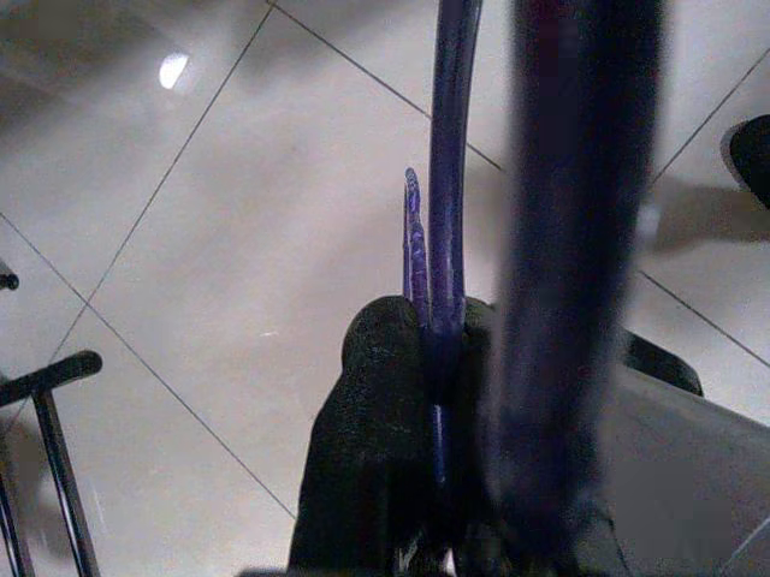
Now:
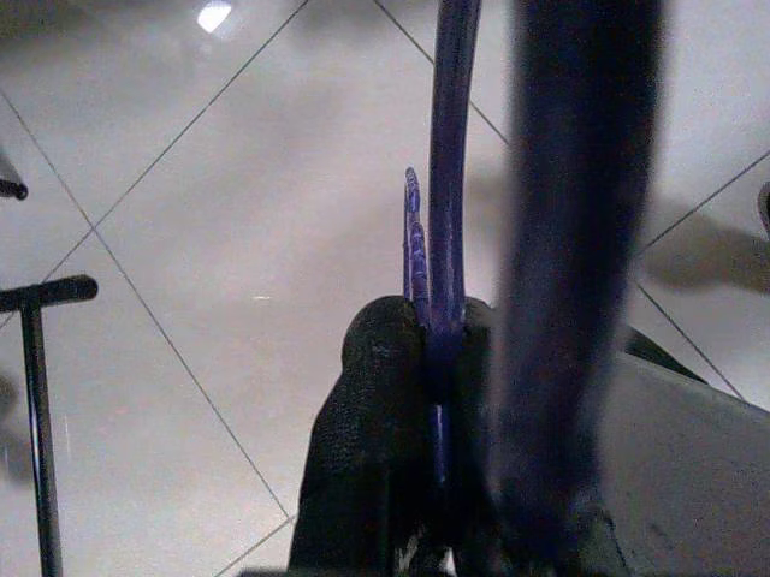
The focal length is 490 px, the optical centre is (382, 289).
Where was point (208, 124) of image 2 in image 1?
[179, 180]
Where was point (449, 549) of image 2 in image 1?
on the gripper
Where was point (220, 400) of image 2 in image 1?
[240, 447]
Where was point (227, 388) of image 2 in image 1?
[245, 434]
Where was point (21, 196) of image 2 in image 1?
[12, 286]
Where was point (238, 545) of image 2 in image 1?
out of view
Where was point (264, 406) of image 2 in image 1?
[284, 445]
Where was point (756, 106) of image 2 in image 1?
[702, 60]
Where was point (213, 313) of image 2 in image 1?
[218, 362]
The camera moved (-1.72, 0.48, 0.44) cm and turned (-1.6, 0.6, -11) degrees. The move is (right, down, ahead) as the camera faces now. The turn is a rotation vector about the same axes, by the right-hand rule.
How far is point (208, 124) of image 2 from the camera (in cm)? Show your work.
Same point in image 1: (179, 180)
Lens distortion: small
Without the rotation = (179, 180) rotated by (1.6, -0.6, 11) degrees = (198, 127)
Shift in x = 198 - 208 = -10 px
Pixels from centre = 198 - 382 = -184 px
Depth = (focal length * move right - pixels from centre * move ahead) / shift = (490 * (-1.72) - (-184) * 0.44) / (-10) = (-842.8 - (-80.96)) / (-10) = -761.84 / (-10) = 76.2 cm
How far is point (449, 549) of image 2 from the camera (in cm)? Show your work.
Same point in image 1: it moves with the camera, so can't triangulate
Estimated depth: about 6.5 cm
